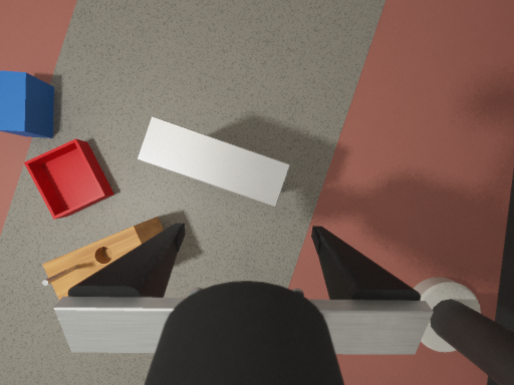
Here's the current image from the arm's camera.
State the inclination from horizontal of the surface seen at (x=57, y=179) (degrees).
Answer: 0°
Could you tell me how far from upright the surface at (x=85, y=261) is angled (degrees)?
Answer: 90°
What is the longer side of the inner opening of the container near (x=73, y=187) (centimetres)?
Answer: 6 cm
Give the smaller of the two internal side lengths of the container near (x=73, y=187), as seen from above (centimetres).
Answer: 6 cm
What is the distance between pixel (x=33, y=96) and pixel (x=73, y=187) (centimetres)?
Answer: 10 cm
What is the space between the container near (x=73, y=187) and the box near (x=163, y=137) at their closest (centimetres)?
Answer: 8 cm
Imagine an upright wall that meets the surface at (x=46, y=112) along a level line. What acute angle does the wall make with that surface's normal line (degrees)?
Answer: 90°
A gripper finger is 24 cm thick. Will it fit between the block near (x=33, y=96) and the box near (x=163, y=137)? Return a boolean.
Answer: False
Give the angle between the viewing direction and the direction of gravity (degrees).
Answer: 4°
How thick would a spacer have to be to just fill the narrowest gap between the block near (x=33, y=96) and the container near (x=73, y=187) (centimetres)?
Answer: 2 cm
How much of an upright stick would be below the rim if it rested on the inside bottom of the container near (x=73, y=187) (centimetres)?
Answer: 2 cm
